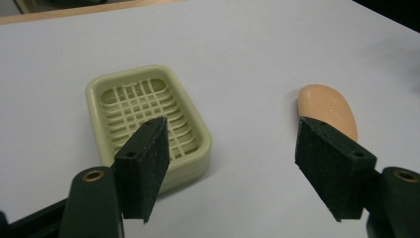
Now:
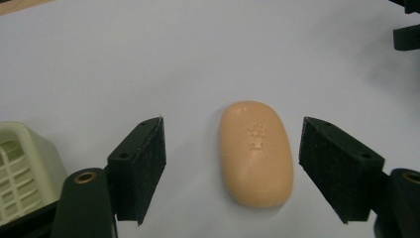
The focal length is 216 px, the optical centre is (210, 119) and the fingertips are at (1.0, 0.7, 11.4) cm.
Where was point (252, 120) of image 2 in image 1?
[323, 99]
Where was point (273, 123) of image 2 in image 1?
[341, 104]
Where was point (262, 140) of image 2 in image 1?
[332, 116]
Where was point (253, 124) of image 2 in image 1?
[324, 103]
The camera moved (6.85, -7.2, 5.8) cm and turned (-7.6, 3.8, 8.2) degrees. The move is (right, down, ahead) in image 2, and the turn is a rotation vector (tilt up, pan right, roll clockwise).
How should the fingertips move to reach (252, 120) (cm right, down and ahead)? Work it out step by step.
In image 1: (323, 99)
Lens distortion: small
Corrected for the turn = (323, 99) rotated by (7.6, -3.8, -8.2) degrees = (302, 56)
Shift in y = 56 - 120 = -64 px
Pixels from centre = 56 - 119 = -63 px
Depth = (focal length × move down - pixels from centre × move ahead) / shift = (216 × (-7.2) - (-63) × 5.8) / (-64) = (-1555.2 - (-365.4)) / (-64) = -1189.8 / (-64) = 18.6 cm
Right of the camera = (x - centre x) × depth / focal length = (252 - 210) × 18.6 / 216 = 3.6 cm
Down from the camera = (y - centre y) × depth / focal length = (120 - 119) × 18.6 / 216 = 0.1 cm
From the fingertips = (right, down, depth) - fingertips = (3.6, 0.1, 18.6) - (1.0, 0.7, 11.4) = (2.6, -0.6, 7.2) cm
Between the fingers? no
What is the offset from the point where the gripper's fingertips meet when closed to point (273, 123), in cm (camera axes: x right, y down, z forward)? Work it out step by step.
In image 1: (341, 104)
Lens distortion: small
Corrected for the turn = (341, 104) rotated by (7.6, -3.8, -8.2) degrees = (320, 59)
Shift in y = 59 - 123 = -64 px
Pixels from centre = 59 - 119 = -60 px
Depth = (focal length × move down - pixels from centre × move ahead) / shift = (216 × (-7.2) - (-60) × 5.8) / (-64) = (-1555.2 - (-348)) / (-64) = -1207.2 / (-64) = 18.9 cm
Right of the camera = (x - centre x) × depth / focal length = (273 - 210) × 18.9 / 216 = 5.5 cm
Down from the camera = (y - centre y) × depth / focal length = (123 - 119) × 18.9 / 216 = 0.3 cm
From the fingertips = (right, down, depth) - fingertips = (5.5, 0.3, 18.9) - (1.0, 0.7, 11.4) = (4.5, -0.4, 7.5) cm
Between the fingers? no
